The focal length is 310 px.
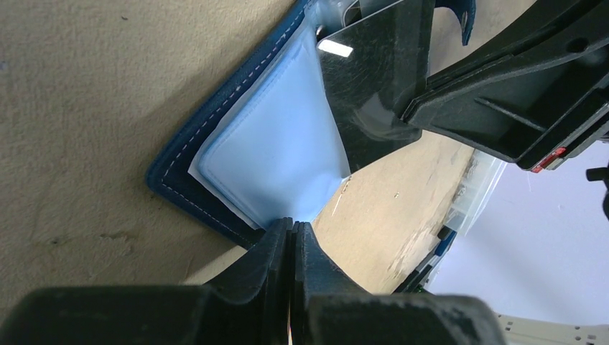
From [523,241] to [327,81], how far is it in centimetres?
81.7

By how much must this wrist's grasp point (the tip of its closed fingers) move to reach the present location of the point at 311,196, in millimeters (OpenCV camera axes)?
(9, -14, 6)

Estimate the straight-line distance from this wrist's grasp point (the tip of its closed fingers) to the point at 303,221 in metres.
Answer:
0.013

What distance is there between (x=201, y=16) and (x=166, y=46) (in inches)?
0.51

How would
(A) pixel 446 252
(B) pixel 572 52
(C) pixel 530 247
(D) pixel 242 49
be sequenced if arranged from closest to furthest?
1. (D) pixel 242 49
2. (B) pixel 572 52
3. (C) pixel 530 247
4. (A) pixel 446 252

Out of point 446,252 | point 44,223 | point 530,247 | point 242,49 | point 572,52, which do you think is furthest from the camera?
point 446,252

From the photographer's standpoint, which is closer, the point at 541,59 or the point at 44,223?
the point at 44,223

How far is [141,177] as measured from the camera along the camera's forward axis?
0.298 ft

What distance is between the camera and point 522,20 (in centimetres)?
15.9

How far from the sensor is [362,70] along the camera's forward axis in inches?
5.18

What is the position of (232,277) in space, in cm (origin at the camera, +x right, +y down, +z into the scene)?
(-2.0, 2.6, 7.8)

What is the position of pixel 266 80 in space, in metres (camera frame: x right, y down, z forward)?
(-0.014, -0.031, 0.102)

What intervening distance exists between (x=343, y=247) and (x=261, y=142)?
156 mm

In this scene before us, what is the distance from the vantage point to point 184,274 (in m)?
0.122

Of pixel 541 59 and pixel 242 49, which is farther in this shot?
pixel 541 59

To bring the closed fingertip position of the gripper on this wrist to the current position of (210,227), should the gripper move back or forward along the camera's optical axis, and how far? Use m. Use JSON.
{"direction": "back", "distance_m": 0.032}

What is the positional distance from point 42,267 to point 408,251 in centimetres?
45.4

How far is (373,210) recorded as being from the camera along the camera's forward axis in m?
0.261

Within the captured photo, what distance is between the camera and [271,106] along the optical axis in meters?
0.108

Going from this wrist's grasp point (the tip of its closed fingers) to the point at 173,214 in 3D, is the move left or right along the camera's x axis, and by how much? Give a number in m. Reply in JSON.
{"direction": "left", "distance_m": 0.039}

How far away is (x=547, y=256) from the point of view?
2.311 feet

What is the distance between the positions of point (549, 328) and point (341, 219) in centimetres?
40.6

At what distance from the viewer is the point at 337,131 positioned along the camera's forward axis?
144 mm

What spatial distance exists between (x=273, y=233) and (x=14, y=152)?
7.7 cm

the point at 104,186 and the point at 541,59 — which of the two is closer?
the point at 104,186

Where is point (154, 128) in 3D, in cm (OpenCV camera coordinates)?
(-4.4, -1.3, 8.7)

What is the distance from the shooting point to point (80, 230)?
83 mm
